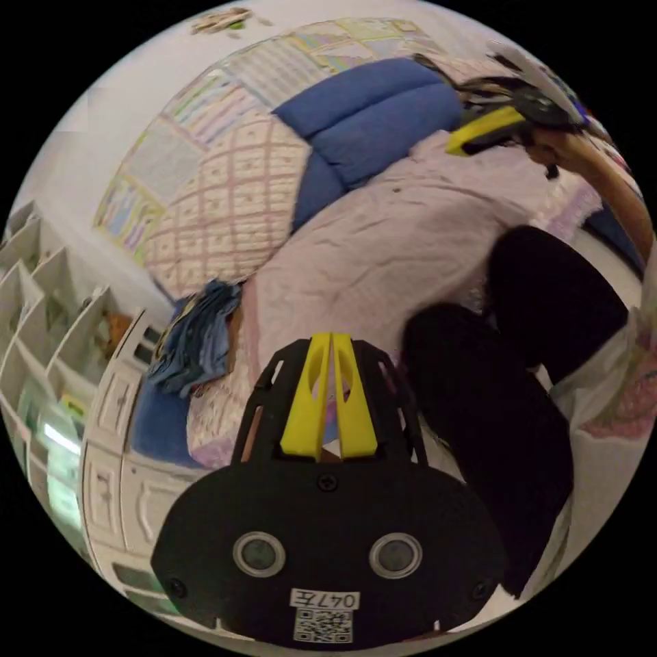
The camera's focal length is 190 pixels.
Camera distance of the surface at <358, 453>, in cm? No need to be exact.
Answer: 6 cm
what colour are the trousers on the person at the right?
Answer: The trousers are black.
Depth to the pink bedspread at pixel <384, 253>, please. [cm] No need to be exact.
Answer: 47 cm
does the surface at <180, 423> sit closer to the lens than the surface at <362, 439> does
Write 1 for yes and 0 for no.
Answer: 0
Which object, the surface at <205, 428> or the surface at <444, 175>, has more distance to the camera?
Answer: the surface at <205, 428>
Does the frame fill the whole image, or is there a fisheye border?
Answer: It's a circular fisheye view with black corners around it.
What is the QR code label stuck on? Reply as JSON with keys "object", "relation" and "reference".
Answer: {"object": "QR code label", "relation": "on", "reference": "black gripper body"}
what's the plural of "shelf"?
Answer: shelves
